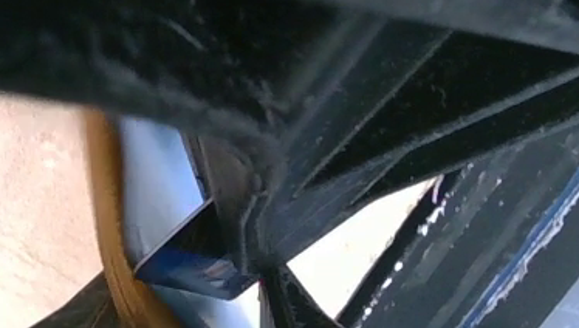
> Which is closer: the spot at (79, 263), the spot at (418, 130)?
The spot at (418, 130)
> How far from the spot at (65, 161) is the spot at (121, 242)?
Approximately 79 millimetres
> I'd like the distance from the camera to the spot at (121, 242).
Approximately 119 millimetres
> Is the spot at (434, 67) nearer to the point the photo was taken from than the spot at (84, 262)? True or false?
True
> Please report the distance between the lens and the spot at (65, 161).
Approximately 188 millimetres
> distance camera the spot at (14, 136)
Approximately 178 millimetres
